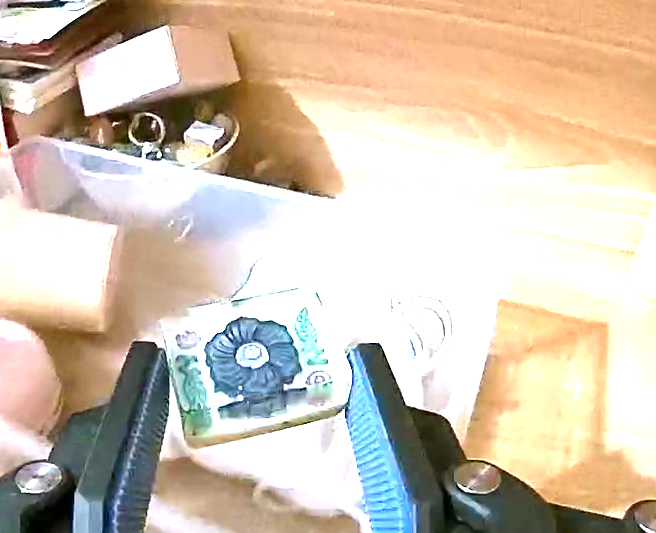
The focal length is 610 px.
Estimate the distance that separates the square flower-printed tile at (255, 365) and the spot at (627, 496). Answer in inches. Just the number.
8.0
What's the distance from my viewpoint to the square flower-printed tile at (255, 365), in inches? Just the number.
4.8
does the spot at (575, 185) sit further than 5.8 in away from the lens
Yes
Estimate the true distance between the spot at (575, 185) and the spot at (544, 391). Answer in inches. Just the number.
5.5
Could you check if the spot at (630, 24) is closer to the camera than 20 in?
Yes
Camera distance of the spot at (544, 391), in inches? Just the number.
11.1
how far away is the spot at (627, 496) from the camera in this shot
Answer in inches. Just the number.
9.2
